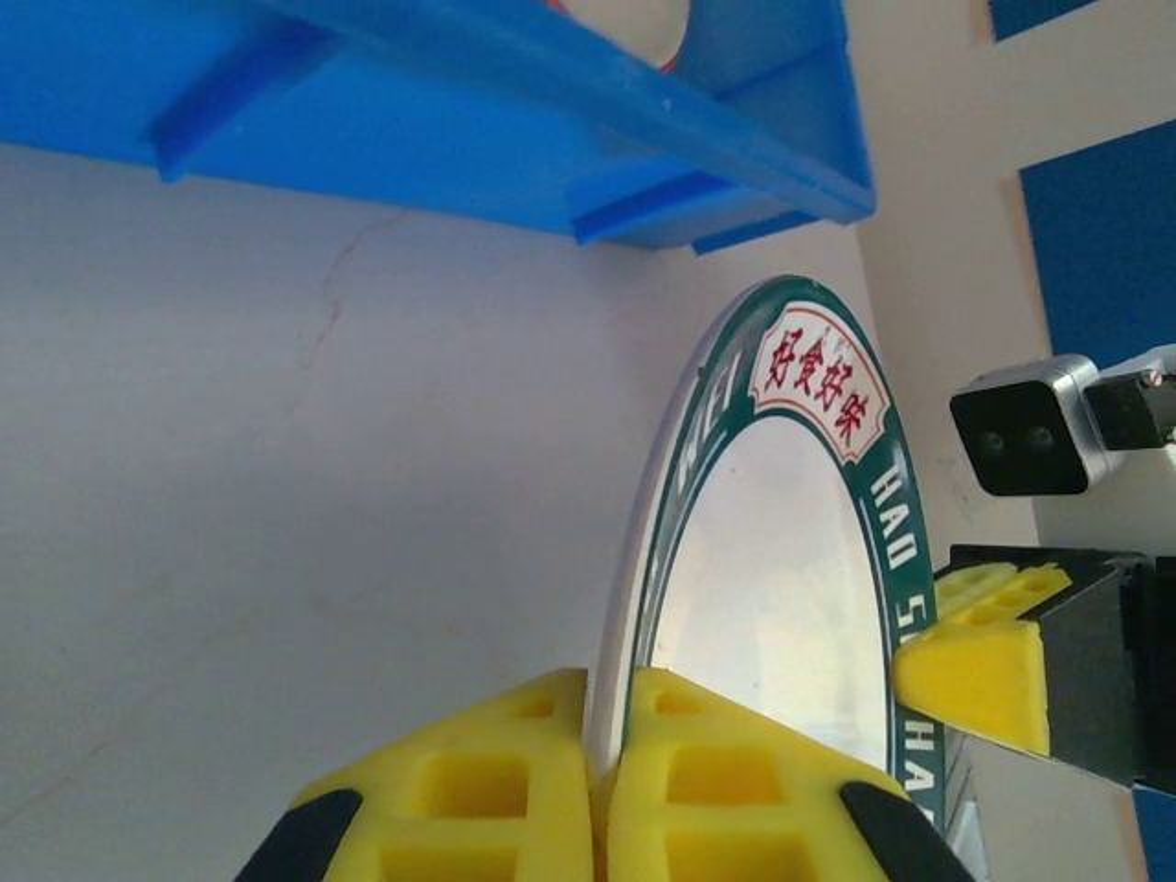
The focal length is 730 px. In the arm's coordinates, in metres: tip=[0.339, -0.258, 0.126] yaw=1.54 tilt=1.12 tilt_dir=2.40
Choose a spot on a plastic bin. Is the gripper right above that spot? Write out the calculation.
Plastic bin: pixel (484, 109)
Where the gripper would land: (203, 692)
Gap right in the image ≈ 0.009 m
Gap up in the image ≈ 0.121 m
Image right, in the arm's axes = (cos(yaw), sin(yaw)) = (cos(1.54), sin(1.54)) = (0.031, 1.000)
Image up, in the arm's axes = (-sin(yaw), cos(yaw)) = (-1.000, 0.031)
Move = gap right * image right + gap up * image up = 0.009 * (0.031, 1.000) + 0.121 * (-1.000, 0.031) = (-0.121, 0.013) m
Target = tip + move = (0.339, -0.258) + (-0.121, 0.013) = (0.218, -0.245) m
Length of the move = sqrt((-0.121)^2 + 0.013^2) = 0.122 m
Lined up (within 0.02 m)? 0.122 >= 0.02, so no
